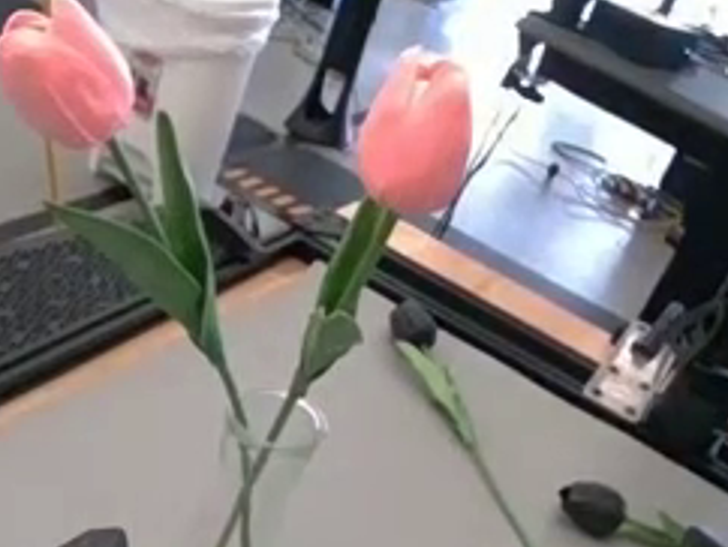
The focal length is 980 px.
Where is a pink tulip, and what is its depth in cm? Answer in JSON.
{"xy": [58, 61], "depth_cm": 27.7}
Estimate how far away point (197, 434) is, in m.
0.634
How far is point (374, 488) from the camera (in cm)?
64.5
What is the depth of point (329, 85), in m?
3.468
